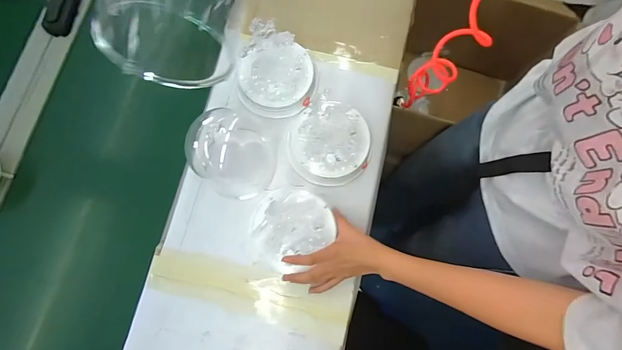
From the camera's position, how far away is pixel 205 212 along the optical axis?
58.0cm

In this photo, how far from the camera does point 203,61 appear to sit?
2.157 feet

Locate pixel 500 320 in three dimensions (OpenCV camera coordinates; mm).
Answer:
(214, 164, 377)

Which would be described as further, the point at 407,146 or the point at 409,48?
the point at 409,48

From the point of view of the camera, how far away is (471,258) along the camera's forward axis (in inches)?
23.94

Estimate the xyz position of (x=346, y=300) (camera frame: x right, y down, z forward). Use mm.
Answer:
(59, 208, 556)

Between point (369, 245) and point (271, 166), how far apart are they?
22.5cm

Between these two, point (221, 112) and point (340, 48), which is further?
point (340, 48)

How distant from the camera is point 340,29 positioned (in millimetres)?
645

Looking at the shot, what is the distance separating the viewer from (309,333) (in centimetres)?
54.3

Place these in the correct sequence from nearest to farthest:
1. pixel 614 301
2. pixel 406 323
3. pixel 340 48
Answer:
pixel 614 301 < pixel 340 48 < pixel 406 323

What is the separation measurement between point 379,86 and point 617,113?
0.41m

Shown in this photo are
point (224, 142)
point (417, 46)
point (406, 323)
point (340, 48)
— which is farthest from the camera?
point (417, 46)

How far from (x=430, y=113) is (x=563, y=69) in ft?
2.79

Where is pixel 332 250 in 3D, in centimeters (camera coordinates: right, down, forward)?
(3.3, 11.3, 50.1)

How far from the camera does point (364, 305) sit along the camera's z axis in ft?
2.60

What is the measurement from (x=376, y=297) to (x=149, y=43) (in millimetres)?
714

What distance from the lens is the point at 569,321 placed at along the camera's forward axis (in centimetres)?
30.5

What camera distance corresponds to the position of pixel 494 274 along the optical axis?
41.5 centimetres

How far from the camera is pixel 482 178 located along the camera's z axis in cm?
52.3

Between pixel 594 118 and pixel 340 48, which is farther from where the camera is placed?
pixel 340 48

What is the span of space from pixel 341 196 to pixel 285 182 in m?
0.10

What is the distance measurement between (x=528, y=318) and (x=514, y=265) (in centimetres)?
13.8
